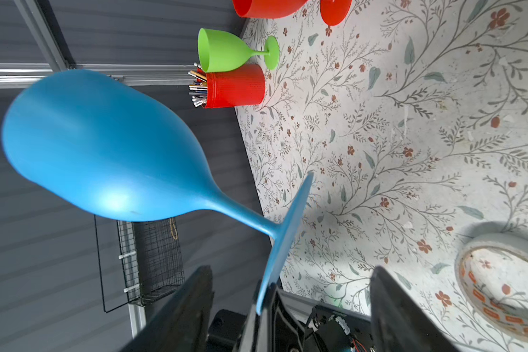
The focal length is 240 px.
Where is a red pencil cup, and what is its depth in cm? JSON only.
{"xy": [237, 86], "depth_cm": 60.2}
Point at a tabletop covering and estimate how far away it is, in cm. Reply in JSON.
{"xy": [457, 110], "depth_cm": 27.1}
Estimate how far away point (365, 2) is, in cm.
35.0
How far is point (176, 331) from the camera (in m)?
0.067
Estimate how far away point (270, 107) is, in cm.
64.1
